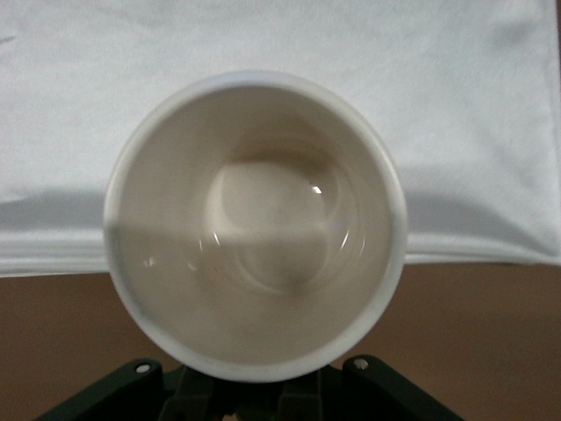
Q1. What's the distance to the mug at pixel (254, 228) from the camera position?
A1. Approx. 0.20 m

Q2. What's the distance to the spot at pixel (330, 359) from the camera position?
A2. Approx. 0.10 m

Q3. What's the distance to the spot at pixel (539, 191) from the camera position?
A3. Approx. 0.21 m

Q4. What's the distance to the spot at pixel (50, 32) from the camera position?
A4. Approx. 0.26 m

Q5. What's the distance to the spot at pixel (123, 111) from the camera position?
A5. Approx. 0.25 m

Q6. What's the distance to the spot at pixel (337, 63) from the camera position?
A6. Approx. 0.24 m

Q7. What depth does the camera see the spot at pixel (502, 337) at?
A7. Approx. 0.22 m

